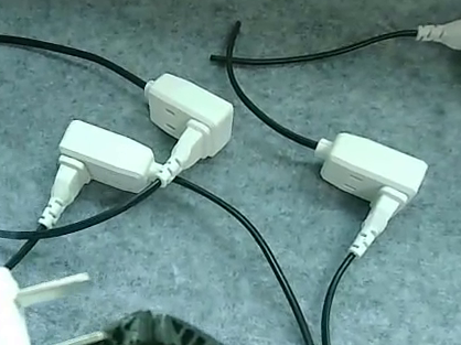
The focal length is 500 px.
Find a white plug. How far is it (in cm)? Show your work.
Position in the image: (364, 168)
Edges: (318, 144), (395, 213)
Size in the image = √((395 - 318)² + (213 - 144)²) = 103 px
Actual size ≈ 5.5 cm
Depth = focal length · actual size / size in the image = 500 · 5.5 / 103 = 26.7 cm
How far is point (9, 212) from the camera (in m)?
0.281
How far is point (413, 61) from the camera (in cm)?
32.4
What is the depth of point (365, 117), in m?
0.306
